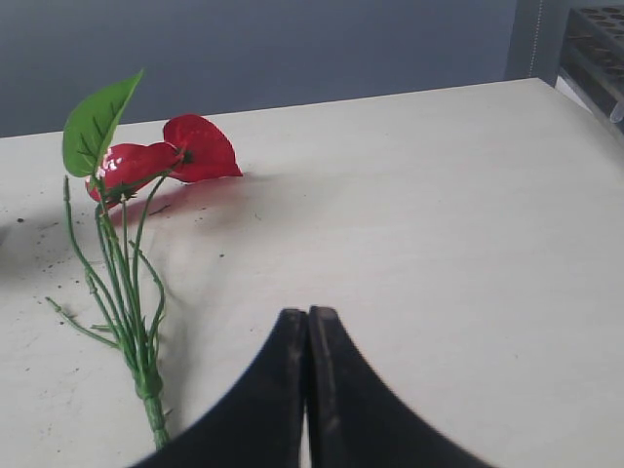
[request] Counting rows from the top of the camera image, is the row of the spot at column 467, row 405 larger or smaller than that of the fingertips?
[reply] Larger.
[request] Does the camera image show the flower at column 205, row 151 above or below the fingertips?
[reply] Above.
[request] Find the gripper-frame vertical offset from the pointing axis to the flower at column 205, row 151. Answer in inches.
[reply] 1.5 in down.
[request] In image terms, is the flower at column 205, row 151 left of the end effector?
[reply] Yes
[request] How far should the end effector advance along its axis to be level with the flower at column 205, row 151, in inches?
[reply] About 14.9 in.
